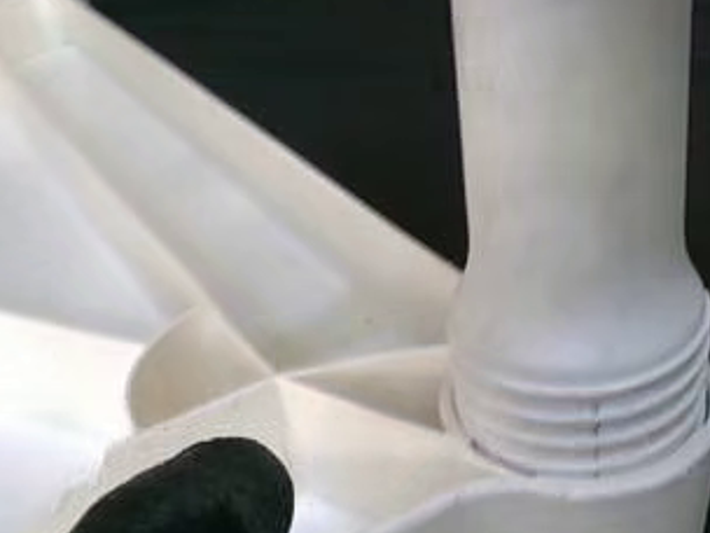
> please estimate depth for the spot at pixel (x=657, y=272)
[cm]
I'd estimate 17.0 centimetres.
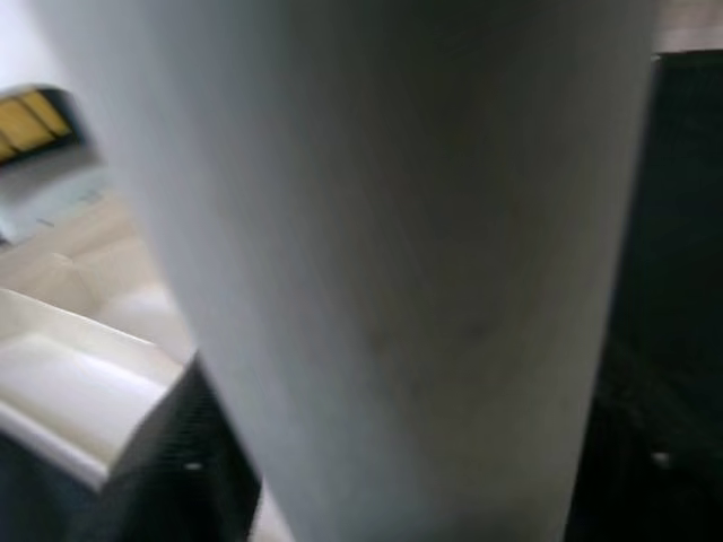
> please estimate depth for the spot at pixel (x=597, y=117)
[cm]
I'd estimate 4.7 centimetres.
